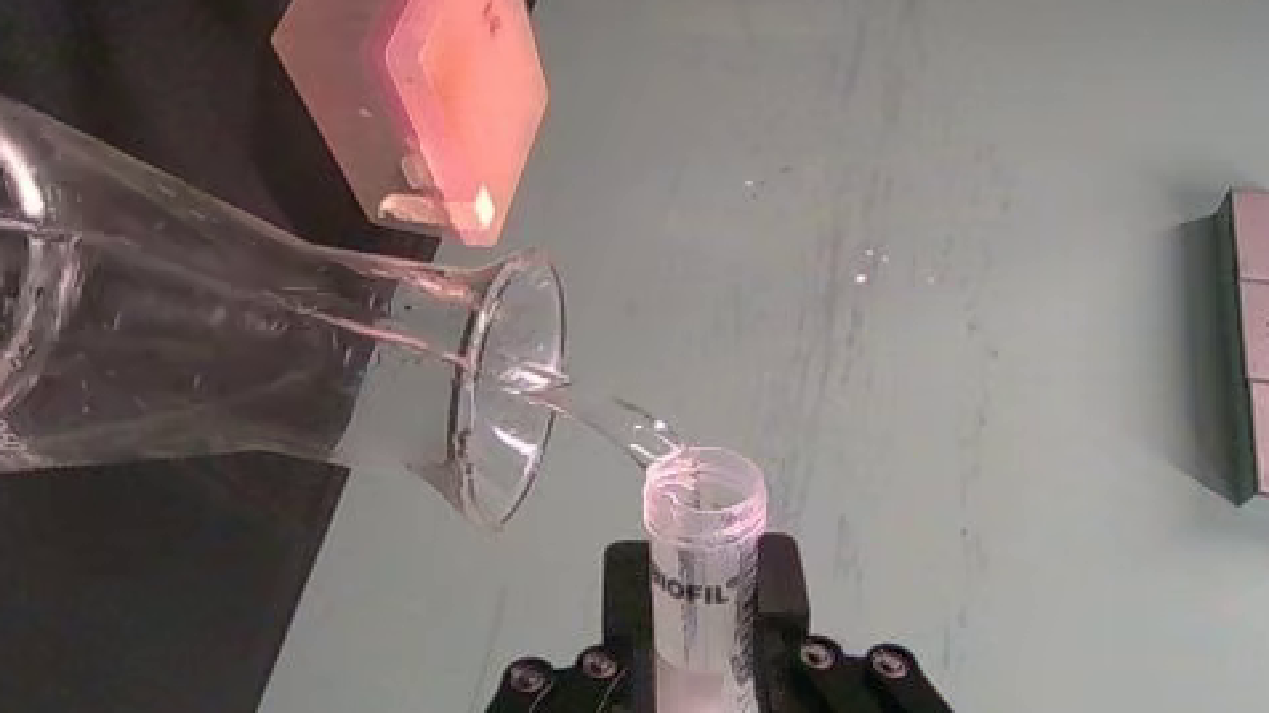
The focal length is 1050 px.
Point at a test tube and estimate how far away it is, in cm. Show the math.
Location: (706, 501)
Endpoints: (655, 614), (751, 614)
Size in pixels = 751 - 655 = 96 px
True size ≈ 1.4 cm
Depth = focal length × true size / size in pixels = 1050 × 1.4 / 96 = 15.3 cm
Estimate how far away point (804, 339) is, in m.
0.838
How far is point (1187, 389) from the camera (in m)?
0.786
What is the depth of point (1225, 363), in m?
0.791
